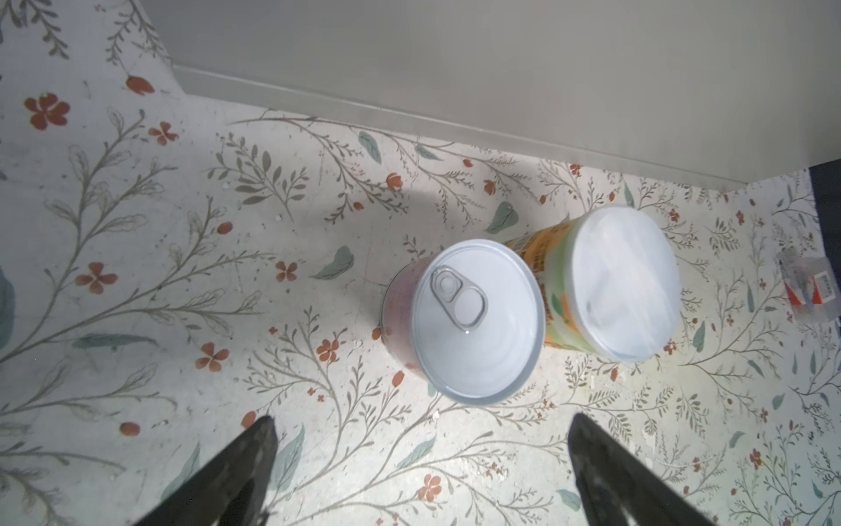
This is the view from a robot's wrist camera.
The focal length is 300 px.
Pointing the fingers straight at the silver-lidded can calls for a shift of 0.022 m to the right and 0.007 m up.
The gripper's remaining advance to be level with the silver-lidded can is 0.058 m.
